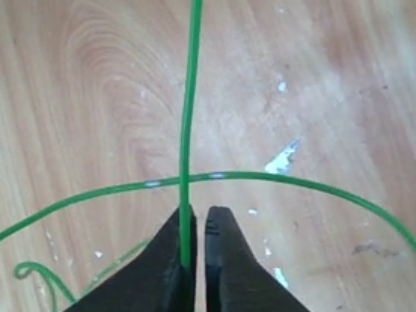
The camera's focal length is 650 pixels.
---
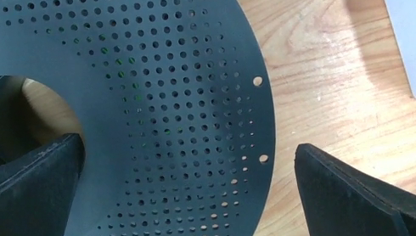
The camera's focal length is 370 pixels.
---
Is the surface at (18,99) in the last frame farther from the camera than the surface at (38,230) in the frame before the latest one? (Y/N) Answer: N
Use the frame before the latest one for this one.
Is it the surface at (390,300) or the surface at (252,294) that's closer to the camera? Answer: the surface at (252,294)
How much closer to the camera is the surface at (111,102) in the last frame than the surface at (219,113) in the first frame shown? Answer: 118 mm
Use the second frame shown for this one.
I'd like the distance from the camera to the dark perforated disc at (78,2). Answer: 123 mm
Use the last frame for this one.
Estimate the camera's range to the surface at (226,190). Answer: 143 mm
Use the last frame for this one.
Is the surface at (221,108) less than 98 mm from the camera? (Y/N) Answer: N
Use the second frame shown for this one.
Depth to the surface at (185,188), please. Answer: 143 mm
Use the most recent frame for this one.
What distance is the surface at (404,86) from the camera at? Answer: 202 mm
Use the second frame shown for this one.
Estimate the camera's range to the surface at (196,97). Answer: 133 mm
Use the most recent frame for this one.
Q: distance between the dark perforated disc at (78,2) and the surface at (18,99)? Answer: 100 mm
